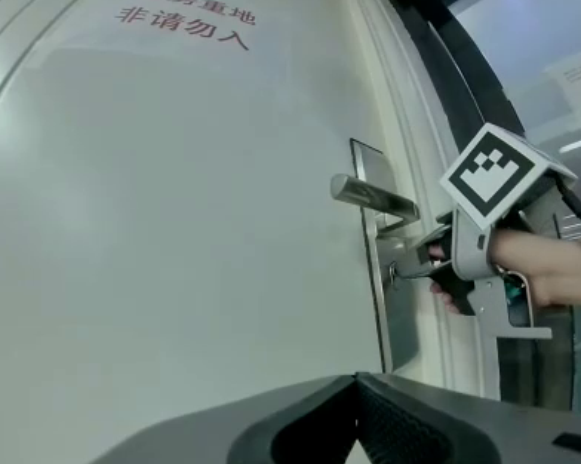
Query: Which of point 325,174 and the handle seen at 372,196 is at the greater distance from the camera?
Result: The farther one is point 325,174.
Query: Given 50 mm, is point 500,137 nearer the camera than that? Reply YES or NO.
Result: NO
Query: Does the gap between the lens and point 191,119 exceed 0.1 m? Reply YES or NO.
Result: YES
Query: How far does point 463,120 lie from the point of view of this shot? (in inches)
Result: About 20.6 in.
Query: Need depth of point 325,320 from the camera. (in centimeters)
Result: The camera is 21.0 cm from point 325,320.
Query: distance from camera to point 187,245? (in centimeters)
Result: Maybe 18.2 cm.
